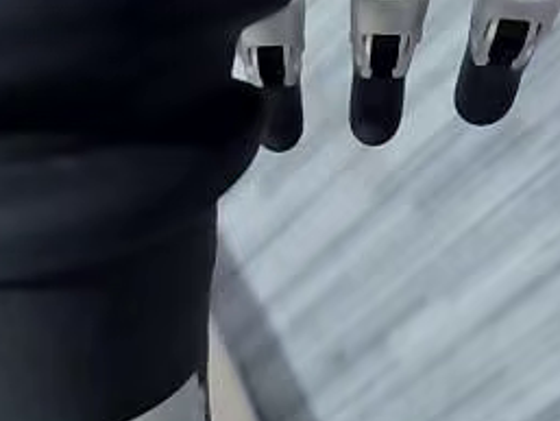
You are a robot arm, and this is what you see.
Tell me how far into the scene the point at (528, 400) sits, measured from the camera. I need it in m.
0.596 m.
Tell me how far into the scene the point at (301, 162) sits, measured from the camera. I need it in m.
0.838 m.
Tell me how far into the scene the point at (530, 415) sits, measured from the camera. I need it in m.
0.590 m.
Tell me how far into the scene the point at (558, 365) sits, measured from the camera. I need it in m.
0.593 m.
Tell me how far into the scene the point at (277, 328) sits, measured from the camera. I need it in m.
0.776 m.
